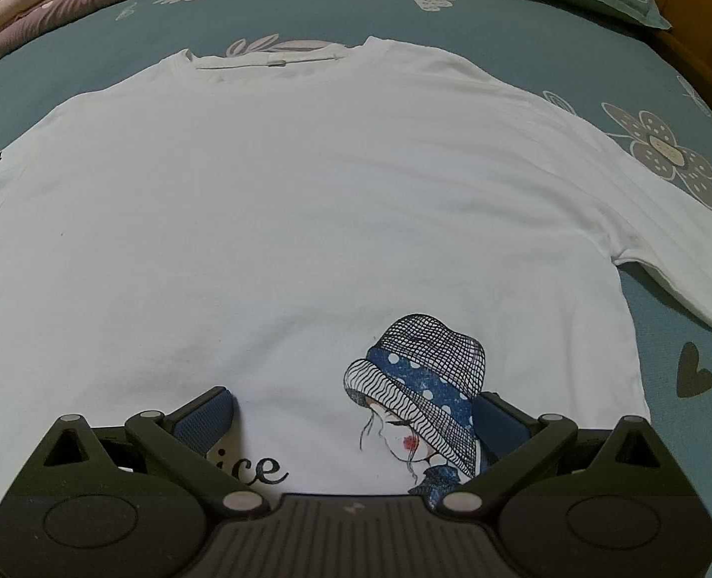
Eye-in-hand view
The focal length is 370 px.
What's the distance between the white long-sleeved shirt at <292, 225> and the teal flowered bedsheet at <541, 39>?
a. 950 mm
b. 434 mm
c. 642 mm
b.
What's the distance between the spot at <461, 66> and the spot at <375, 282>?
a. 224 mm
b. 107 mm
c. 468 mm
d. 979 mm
a.
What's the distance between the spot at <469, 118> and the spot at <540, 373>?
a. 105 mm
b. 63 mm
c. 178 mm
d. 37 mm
c.
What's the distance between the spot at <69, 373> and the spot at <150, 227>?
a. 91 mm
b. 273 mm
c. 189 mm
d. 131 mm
a.
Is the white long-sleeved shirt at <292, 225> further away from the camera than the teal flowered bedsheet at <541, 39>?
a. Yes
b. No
b.
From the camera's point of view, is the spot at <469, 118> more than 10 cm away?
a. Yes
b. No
a.
